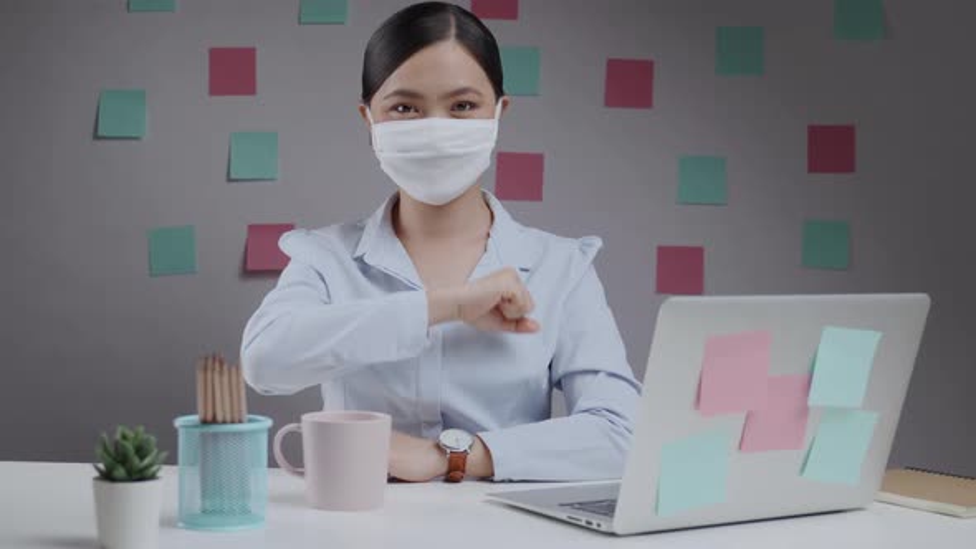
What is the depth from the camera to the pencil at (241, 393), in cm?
111.2
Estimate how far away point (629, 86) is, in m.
2.348
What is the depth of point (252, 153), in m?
2.305
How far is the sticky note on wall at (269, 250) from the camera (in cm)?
230.1
